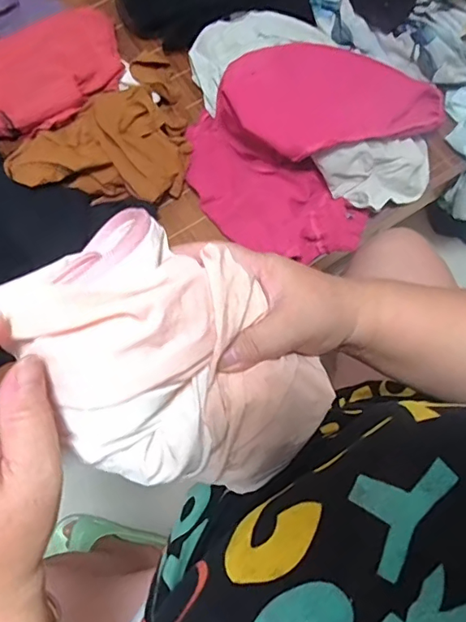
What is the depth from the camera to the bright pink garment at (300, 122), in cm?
71.9
